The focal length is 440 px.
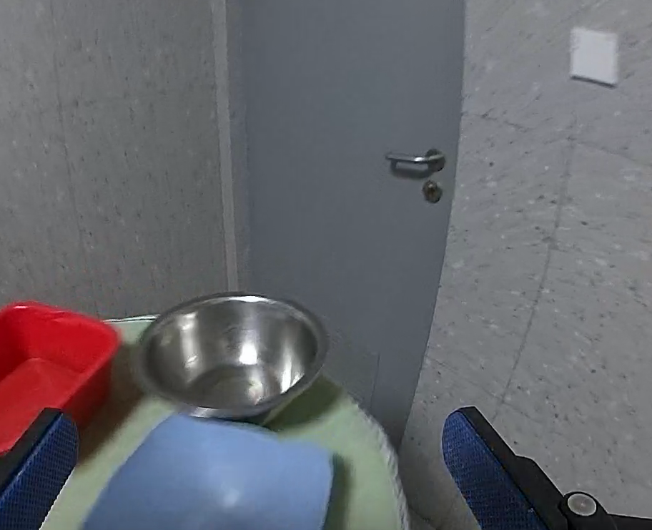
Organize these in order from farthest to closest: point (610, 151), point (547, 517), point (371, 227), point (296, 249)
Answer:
point (296, 249), point (371, 227), point (610, 151), point (547, 517)

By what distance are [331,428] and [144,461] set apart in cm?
17.3

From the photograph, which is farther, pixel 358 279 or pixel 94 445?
pixel 358 279

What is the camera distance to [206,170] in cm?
138.2

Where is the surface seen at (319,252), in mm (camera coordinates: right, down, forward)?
(-18, -33, 1222)

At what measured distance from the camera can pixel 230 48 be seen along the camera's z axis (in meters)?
1.217

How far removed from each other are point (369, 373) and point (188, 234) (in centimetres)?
74.9

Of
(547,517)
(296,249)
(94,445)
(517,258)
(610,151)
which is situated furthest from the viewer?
(296,249)

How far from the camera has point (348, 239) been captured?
111.2 cm

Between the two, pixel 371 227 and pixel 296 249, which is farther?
pixel 296 249

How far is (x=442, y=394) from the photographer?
0.926 meters

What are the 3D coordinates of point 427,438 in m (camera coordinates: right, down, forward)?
(0.254, 0.407, 0.983)

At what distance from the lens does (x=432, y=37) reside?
0.736 m

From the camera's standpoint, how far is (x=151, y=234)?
133.8cm

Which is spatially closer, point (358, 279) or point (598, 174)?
point (598, 174)

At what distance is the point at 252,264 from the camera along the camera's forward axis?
1539 millimetres

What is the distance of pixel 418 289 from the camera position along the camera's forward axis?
0.962 metres

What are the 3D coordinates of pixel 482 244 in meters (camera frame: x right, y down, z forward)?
(0.286, -0.039, 0.770)

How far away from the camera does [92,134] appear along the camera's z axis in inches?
42.57

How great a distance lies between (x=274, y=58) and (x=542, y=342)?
37.55 inches

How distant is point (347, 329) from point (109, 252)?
758mm

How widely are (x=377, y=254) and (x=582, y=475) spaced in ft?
2.207

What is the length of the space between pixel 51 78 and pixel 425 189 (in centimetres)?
97.9
